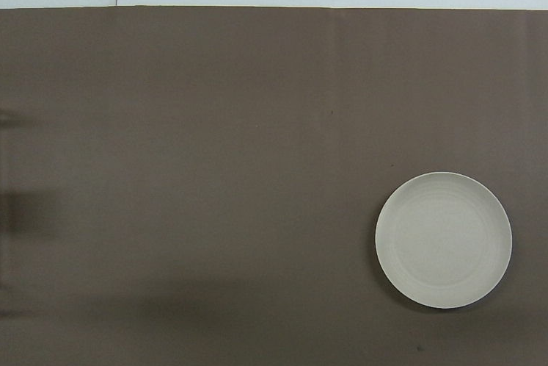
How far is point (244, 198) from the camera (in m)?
0.862
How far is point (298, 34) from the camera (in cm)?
89.2
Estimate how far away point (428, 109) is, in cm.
88.1
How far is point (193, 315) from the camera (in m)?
0.843
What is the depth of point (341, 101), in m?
0.884
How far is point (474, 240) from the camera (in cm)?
84.8
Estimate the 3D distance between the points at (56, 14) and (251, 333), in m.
0.664
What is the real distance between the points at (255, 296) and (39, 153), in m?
0.452
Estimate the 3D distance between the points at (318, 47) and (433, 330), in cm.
52.9
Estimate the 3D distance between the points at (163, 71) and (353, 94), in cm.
33.9
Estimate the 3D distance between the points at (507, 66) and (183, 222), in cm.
62.8
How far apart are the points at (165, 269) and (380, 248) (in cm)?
36.4
